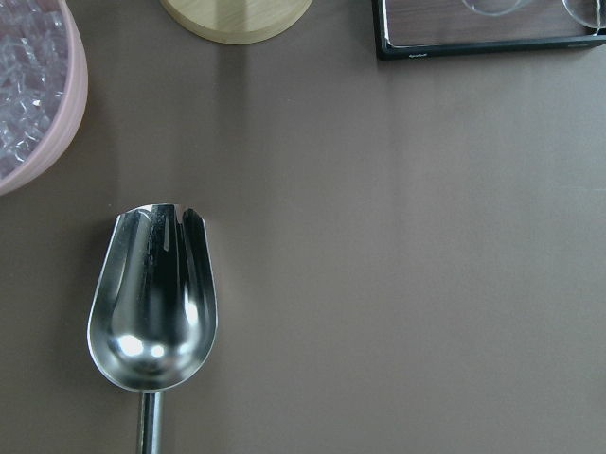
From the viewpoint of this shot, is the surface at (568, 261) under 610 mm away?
Yes.

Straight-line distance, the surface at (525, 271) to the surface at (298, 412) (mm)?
238 mm.

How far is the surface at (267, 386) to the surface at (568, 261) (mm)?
293 mm.

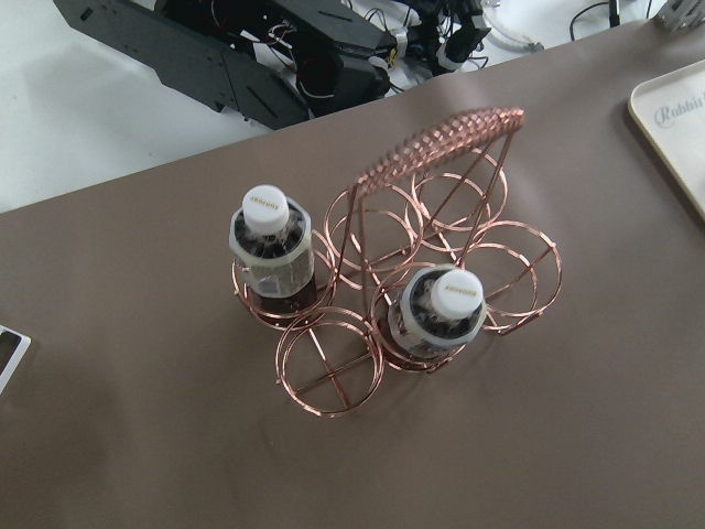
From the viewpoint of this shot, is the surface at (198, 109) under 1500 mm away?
Yes.

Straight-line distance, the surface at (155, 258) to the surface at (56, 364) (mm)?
145 mm.

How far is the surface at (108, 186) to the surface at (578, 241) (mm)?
547 mm.

